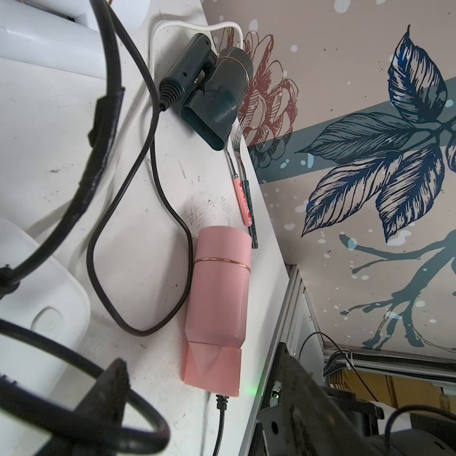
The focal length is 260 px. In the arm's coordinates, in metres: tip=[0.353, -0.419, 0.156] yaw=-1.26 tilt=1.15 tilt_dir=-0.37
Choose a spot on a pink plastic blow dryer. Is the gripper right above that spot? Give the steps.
Pink plastic blow dryer: at (221, 277)
Where the gripper would land: (58, 347)
Offset right in the picture ≈ 0.146 m
Offset up in the picture ≈ 0.052 m
Picture right, in the arm's axes = (cos(yaw), sin(yaw)) = (cos(-1.26), sin(-1.26)) = (0.306, -0.952)
Picture up, in the arm's axes = (-sin(yaw), cos(yaw)) = (0.952, 0.306)
Move = offset right × picture right + offset up × picture up = 0.146 × (0.306, -0.952) + 0.052 × (0.952, 0.306) = (0.094, -0.123) m
Target = tip + move = (0.353, -0.419) + (0.094, -0.123) = (0.447, -0.542) m
Length of the move = √(0.094² + (-0.123)²) = 0.155 m
Lined up (within 0.02 m)? 0.155 ≥ 0.02, so no
